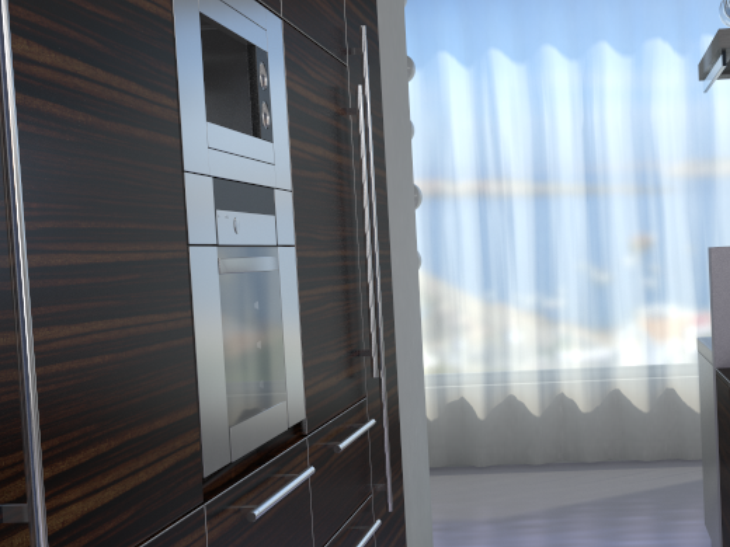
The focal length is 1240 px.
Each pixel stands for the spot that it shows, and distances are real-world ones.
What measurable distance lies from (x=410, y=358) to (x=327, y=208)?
1.83 m

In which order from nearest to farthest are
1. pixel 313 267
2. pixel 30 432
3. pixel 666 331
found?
pixel 30 432, pixel 313 267, pixel 666 331

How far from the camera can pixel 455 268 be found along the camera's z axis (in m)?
7.63

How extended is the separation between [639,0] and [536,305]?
191 cm

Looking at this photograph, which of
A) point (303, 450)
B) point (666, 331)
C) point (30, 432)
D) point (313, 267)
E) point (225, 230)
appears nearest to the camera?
point (30, 432)

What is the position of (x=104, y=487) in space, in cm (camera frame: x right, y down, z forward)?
(-37, 31, 182)

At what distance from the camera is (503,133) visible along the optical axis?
756 centimetres

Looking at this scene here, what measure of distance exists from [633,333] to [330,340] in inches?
173

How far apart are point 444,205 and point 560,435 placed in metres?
1.58

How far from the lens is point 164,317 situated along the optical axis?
6.91ft

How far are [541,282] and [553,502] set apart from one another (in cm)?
158

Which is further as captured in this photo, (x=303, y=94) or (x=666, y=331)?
(x=666, y=331)

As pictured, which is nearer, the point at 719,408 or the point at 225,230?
the point at 225,230

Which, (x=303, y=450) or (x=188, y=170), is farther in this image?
(x=303, y=450)

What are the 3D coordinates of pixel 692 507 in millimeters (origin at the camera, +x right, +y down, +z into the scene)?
(1633, 1166, 6051)

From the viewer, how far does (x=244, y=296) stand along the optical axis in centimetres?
258

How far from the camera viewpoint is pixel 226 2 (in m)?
2.57

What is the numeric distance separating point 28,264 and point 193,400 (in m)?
0.65

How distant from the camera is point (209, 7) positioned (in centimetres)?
246

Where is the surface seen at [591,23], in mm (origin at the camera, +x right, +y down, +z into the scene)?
(1360, -1503, 7444)

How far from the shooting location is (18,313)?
150cm

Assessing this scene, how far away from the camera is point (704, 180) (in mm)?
7314

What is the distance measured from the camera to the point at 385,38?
4927 mm
